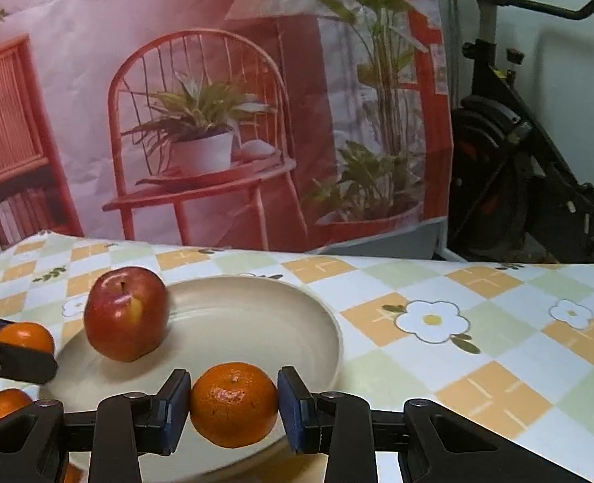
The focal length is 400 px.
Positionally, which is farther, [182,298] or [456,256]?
[456,256]

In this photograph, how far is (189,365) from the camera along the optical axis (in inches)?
10.04

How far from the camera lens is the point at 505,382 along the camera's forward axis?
0.22 m

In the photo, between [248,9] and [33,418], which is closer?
[33,418]

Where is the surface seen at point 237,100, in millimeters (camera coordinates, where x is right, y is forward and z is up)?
(-126, 873, 323)

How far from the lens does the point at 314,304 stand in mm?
274

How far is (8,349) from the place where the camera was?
157mm

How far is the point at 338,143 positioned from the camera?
1008mm

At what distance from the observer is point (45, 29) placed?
64.4cm

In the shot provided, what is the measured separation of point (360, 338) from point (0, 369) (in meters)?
0.23

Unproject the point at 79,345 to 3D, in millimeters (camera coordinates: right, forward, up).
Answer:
(-160, 259, -76)

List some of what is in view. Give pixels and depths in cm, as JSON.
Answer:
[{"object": "round mandarin", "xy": [234, 403], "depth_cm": 12.1}, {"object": "printed backdrop", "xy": [199, 68], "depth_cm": 81.3}, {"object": "checked worktop", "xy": [495, 364], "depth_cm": 23.2}]

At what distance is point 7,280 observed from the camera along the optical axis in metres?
0.44

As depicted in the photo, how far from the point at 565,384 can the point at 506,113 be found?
1009 millimetres

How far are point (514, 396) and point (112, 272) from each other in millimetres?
284

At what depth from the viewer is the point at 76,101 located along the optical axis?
0.73 m

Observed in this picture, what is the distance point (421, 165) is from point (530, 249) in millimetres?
428

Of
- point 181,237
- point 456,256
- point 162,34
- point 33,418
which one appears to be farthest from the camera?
point 456,256
